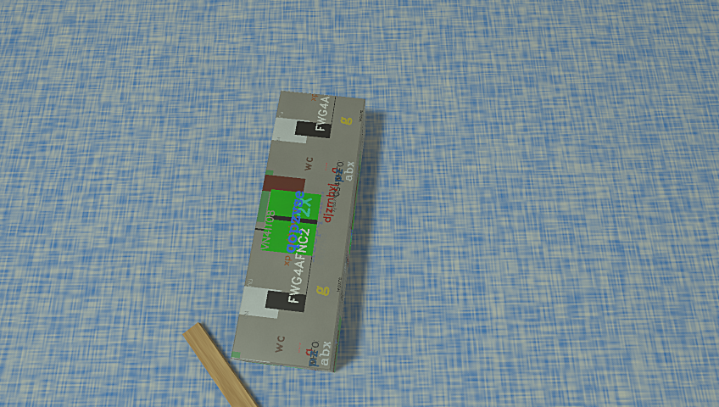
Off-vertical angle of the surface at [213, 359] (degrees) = 90
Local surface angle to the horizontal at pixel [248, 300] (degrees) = 0
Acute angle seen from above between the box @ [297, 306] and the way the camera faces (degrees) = 8
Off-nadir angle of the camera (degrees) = 19
